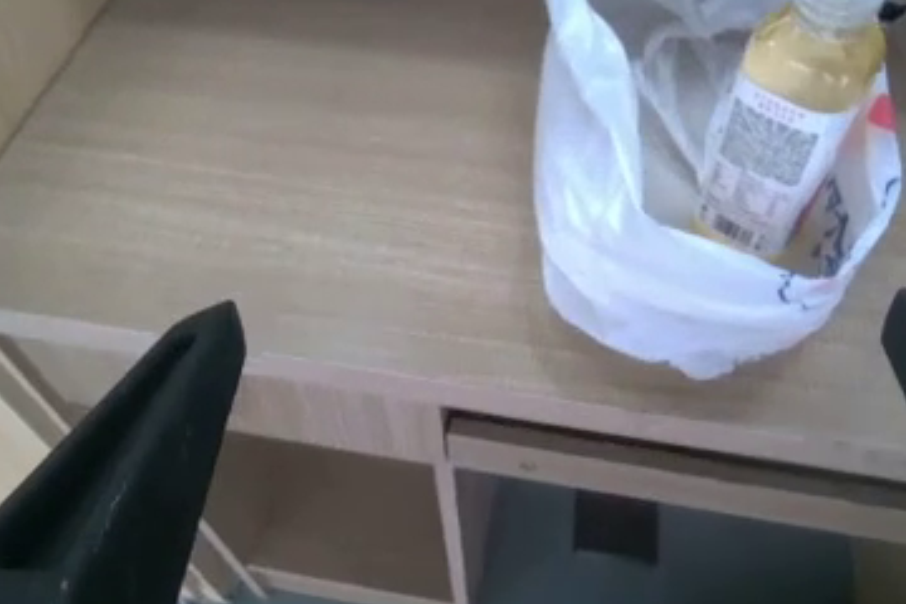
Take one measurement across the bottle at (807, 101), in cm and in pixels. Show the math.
Real size ≈ 5.7 cm
Edge pixels: (741, 69), (850, 122)
Size in pixels = √((850 - 741)² + (122 - 69)²) = 121 px
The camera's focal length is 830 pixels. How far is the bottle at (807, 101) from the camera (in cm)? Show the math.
Distance from the camera = focal length · real size / size in pixels = 830 · 5.7 / 121 = 39.1 cm
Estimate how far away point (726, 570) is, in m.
1.088
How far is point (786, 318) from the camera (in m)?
0.391
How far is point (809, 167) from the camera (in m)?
0.418
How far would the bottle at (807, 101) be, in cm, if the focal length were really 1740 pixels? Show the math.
Distance from the camera = focal length · real size / size in pixels = 1740 · 5.7 / 121 = 82.0 cm
